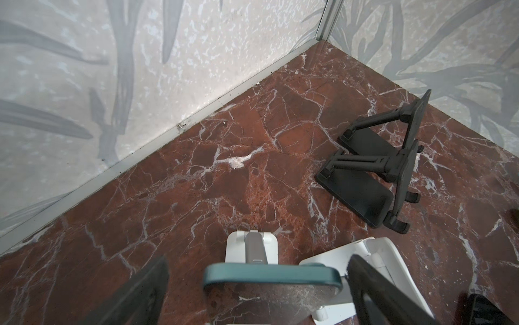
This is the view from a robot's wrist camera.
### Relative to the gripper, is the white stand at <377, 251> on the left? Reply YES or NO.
NO.

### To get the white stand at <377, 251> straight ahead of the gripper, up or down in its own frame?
Down.

